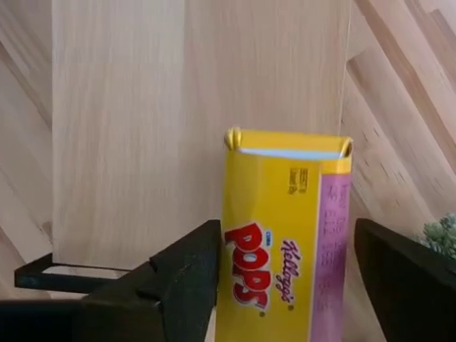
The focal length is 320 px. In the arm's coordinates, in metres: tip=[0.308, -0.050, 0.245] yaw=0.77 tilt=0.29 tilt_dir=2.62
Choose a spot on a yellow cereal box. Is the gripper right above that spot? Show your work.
Yellow cereal box: at (287, 176)
Spot straight below the gripper: (292, 231)
Offset right in the picture ≈ -0.002 m
Offset up in the picture ≈ 0.020 m
Picture right, in the arm's axes = (cos(yaw), sin(yaw)) = (cos(0.77), sin(0.77)) = (0.718, 0.696)
Picture up, in the arm's axes = (-sin(yaw), cos(yaw)) = (-0.696, 0.718)
Move = offset right × picture right + offset up × picture up = -0.002 × (0.718, 0.696) + 0.020 × (-0.696, 0.718) = (-0.015, 0.013) m
Goal = tip + move = (0.308, -0.050) + (-0.015, 0.013) = (0.293, -0.037) m
Distance to move = √((-0.015)² + 0.013²) = 0.01985 m
Lined up (within 0.02 m)? 0.01985 < 0.02, so yes
